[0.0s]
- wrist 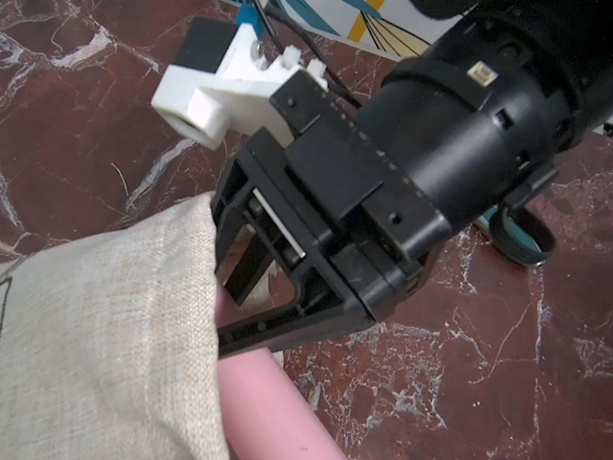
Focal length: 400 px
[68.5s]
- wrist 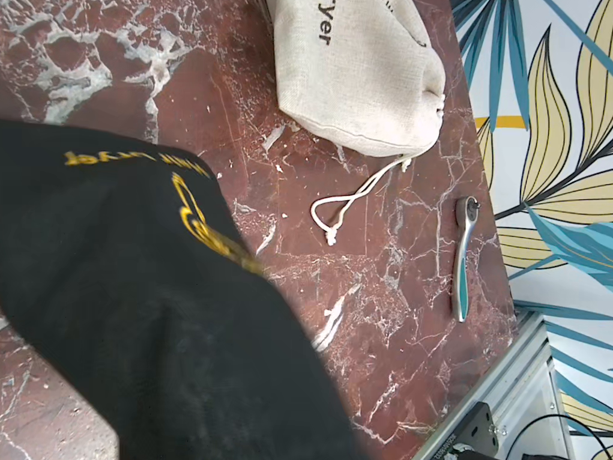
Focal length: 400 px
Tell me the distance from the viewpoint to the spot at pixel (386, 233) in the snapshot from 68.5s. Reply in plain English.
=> As far as I can tell, the spot at pixel (386, 233) in the snapshot from 68.5s is 48.0 cm from the camera.
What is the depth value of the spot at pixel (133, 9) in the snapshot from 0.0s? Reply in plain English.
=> Looking through the camera, the spot at pixel (133, 9) in the snapshot from 0.0s is about 40.2 cm away.
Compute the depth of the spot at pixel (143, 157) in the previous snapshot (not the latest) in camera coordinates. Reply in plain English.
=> From where the picture was taken, the spot at pixel (143, 157) in the previous snapshot (not the latest) is about 31.8 cm away.
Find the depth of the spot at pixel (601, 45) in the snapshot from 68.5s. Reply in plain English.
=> The distance between the lens and the spot at pixel (601, 45) in the snapshot from 68.5s is 58.9 cm.
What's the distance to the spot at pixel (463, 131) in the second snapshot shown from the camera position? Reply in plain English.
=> The camera is separated from the spot at pixel (463, 131) in the second snapshot shown by 60.7 cm.
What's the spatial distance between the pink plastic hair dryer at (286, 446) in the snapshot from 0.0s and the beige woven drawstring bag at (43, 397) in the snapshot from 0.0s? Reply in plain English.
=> The actual distance between the pink plastic hair dryer at (286, 446) in the snapshot from 0.0s and the beige woven drawstring bag at (43, 397) in the snapshot from 0.0s is close to 8.2 cm.
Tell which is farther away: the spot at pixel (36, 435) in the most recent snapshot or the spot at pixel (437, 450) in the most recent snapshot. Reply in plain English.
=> Between the spot at pixel (437, 450) in the most recent snapshot and the spot at pixel (36, 435) in the most recent snapshot, the one that lies farther from the camera is the spot at pixel (437, 450) in the most recent snapshot.
